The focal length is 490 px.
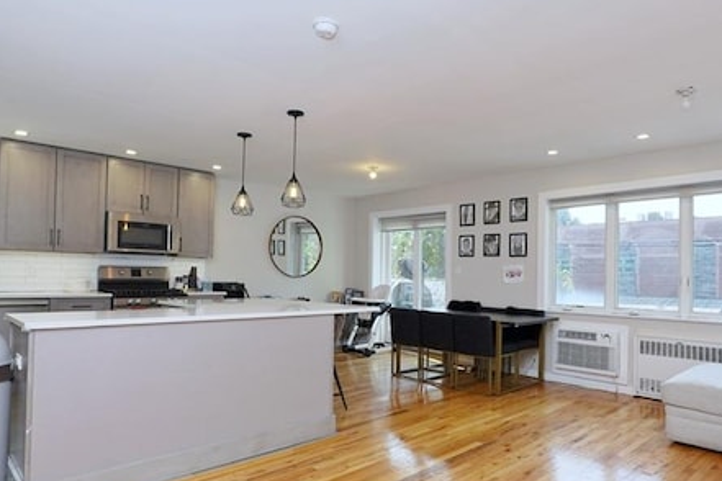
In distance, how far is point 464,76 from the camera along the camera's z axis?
10.3 feet

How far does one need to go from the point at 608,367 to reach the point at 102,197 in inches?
227

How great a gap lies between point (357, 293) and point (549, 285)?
330cm

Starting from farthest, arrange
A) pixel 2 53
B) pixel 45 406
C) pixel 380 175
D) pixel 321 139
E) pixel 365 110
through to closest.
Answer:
pixel 380 175 → pixel 321 139 → pixel 365 110 → pixel 2 53 → pixel 45 406

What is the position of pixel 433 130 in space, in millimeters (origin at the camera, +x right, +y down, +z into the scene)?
(637, -953, 4319)

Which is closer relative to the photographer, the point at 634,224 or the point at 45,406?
the point at 45,406

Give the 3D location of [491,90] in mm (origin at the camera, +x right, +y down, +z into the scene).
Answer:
(895, -1009, 3359)

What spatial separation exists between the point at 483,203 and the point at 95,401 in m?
4.93

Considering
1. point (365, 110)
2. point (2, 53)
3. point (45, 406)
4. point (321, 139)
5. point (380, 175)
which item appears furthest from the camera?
point (380, 175)

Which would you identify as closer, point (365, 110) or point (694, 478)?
point (694, 478)

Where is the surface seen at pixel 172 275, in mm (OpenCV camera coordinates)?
(-2353, 456, 6377)

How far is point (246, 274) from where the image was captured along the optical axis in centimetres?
706

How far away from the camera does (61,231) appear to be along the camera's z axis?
5370 mm

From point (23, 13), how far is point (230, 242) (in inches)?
177

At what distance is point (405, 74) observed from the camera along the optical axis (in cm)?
315

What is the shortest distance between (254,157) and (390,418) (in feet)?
10.4

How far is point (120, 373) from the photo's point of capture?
2758 millimetres

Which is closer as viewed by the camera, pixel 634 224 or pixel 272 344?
pixel 272 344

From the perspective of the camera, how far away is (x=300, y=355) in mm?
3537

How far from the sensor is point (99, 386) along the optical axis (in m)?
2.69

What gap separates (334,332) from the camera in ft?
12.7

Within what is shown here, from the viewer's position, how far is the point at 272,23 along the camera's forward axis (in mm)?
2584

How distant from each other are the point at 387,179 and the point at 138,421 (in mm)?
4524
